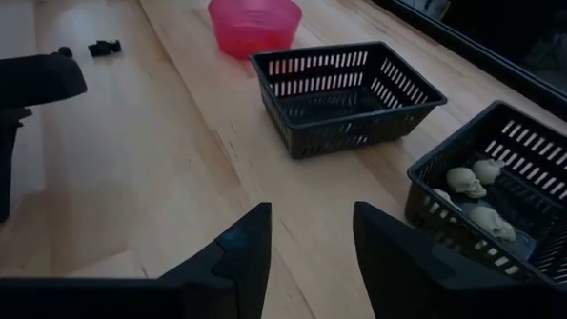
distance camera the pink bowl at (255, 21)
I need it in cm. About 43.7 centimeters.
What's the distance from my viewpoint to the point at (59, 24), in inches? About 15.8 inches.
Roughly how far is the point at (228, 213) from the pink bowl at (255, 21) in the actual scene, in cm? About 31.0 centimeters.
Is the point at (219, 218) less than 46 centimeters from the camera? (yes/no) Yes.
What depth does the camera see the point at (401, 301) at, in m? About 0.071 meters.
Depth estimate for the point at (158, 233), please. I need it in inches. About 8.7 inches.
